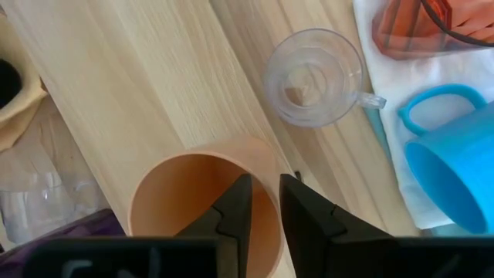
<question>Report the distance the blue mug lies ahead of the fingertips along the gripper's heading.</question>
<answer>3 inches.</answer>
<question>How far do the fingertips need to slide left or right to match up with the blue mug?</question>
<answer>Right: 5 inches.</answer>
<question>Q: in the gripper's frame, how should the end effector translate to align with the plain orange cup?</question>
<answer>Left: 2 inches, down: 1 inch.</answer>
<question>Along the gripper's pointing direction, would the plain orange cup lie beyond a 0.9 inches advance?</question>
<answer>Yes.</answer>
